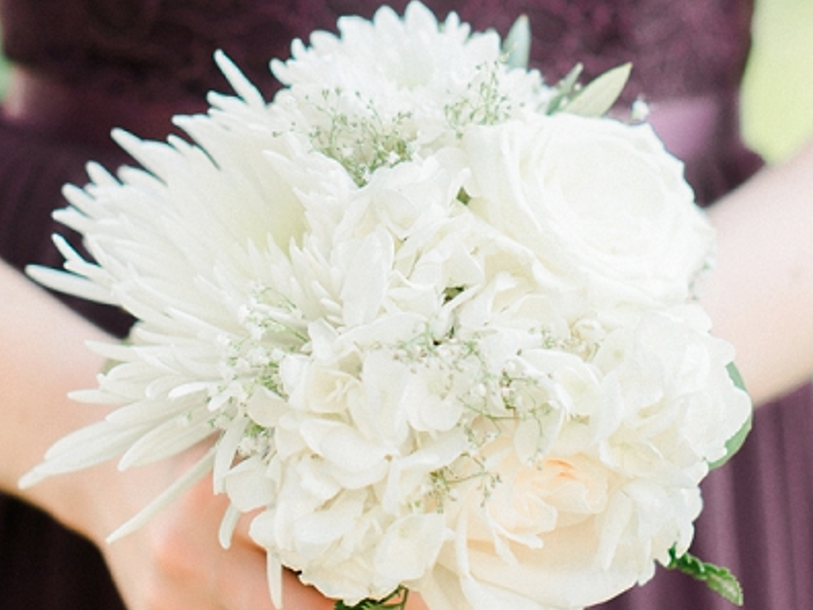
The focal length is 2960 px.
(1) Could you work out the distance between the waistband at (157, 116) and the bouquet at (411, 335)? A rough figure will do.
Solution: 34 cm
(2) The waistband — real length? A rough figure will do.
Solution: 32 cm
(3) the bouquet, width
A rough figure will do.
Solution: 25 cm
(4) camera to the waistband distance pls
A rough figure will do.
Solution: 126 cm
